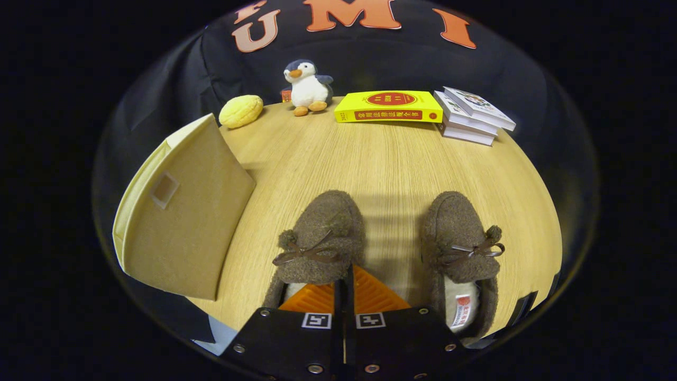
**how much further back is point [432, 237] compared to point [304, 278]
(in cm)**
roughly 4.3 cm

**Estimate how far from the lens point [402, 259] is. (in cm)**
roughly 19.8 cm

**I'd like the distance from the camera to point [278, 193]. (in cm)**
roughly 28.6 cm

